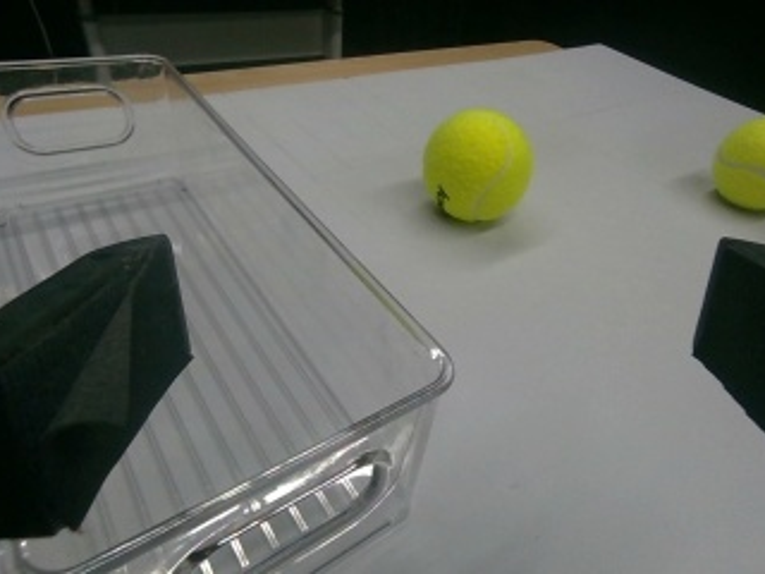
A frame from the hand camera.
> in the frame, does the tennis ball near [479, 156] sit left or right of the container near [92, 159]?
Right
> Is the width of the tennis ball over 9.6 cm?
No
